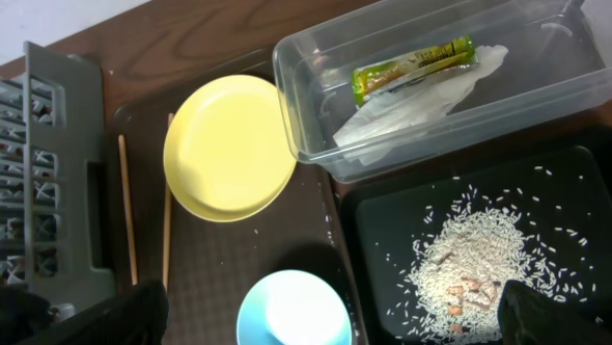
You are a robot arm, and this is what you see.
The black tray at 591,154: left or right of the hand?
That's right.
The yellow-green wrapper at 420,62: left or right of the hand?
That's right.
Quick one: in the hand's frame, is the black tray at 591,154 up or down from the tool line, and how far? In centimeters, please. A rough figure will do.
The up/down offset of the black tray at 591,154 from the tool axis, in the gripper frame, is 4 cm down.
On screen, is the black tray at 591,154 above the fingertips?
Yes.
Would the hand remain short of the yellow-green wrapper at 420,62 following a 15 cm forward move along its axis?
yes
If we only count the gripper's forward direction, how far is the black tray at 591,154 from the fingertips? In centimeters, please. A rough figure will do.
Roughly 25 cm.
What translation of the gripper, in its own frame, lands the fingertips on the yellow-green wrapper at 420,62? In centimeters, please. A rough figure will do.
Go 10 cm to the right, 4 cm up and 31 cm forward.
